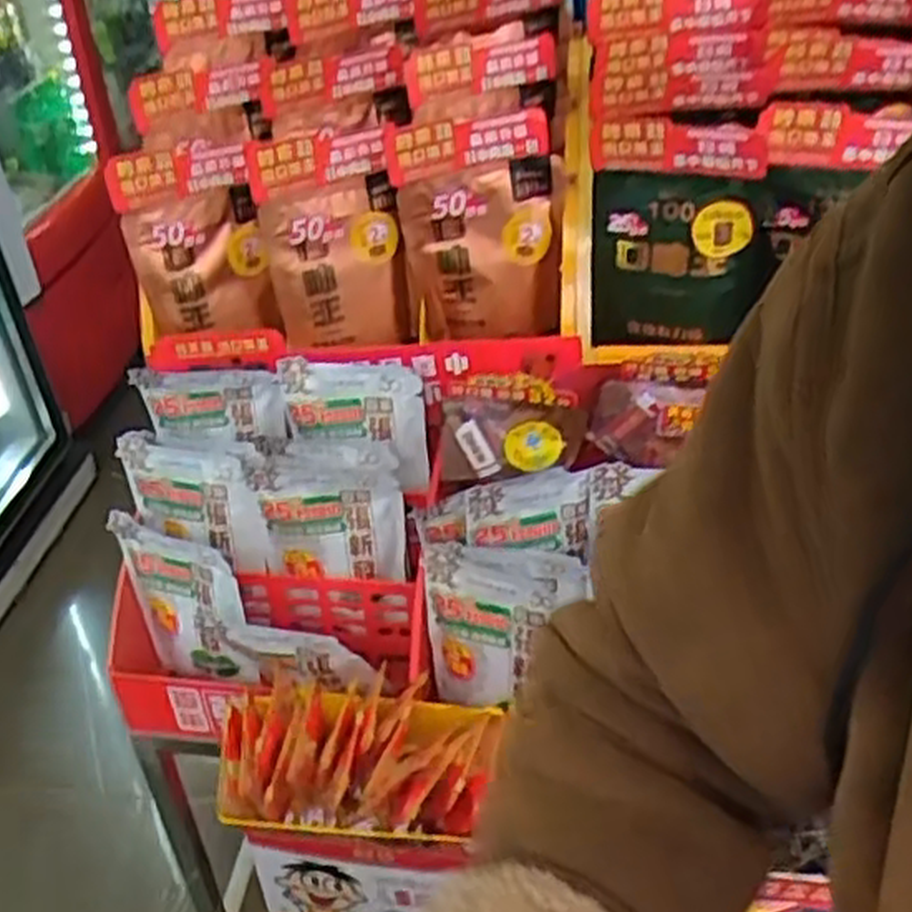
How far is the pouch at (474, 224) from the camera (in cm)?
102.1
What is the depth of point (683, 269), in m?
0.94
